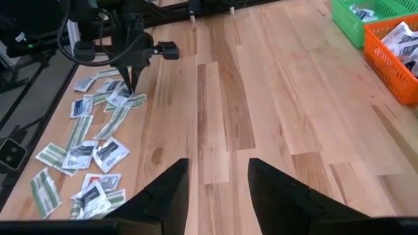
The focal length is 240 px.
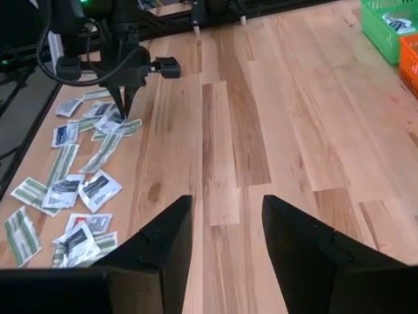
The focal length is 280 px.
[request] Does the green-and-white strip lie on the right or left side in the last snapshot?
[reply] left
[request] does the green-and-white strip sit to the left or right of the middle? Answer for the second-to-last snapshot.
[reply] left
